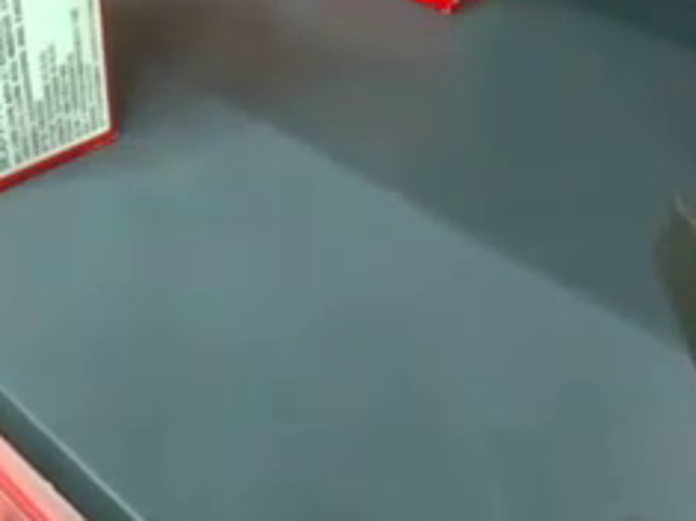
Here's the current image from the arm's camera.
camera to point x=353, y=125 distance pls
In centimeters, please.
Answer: 35 cm
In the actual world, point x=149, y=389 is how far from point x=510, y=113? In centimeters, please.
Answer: 18 cm
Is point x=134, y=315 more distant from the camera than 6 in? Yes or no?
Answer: yes
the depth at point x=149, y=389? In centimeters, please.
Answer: 25 cm
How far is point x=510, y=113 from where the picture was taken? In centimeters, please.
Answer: 36 cm
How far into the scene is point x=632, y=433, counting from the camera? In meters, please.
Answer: 0.25 m
